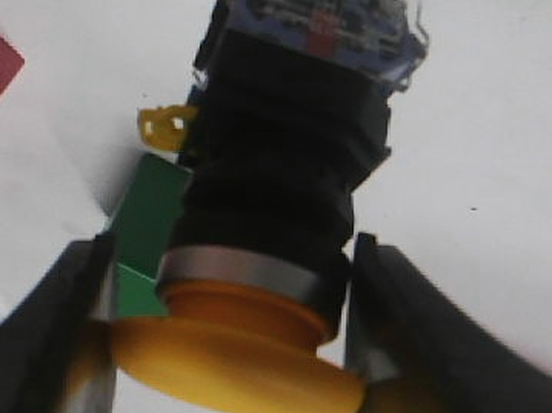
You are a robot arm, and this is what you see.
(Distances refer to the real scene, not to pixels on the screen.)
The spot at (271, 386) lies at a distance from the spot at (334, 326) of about 15 mm.
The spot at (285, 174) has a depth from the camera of 110 mm.
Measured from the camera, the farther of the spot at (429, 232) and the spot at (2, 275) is the spot at (2, 275).
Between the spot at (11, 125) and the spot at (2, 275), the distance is 100 mm.
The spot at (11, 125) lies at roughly 270 mm from the camera.
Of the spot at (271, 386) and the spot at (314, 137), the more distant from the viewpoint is the spot at (314, 137).
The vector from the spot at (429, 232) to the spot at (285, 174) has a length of 166 mm.
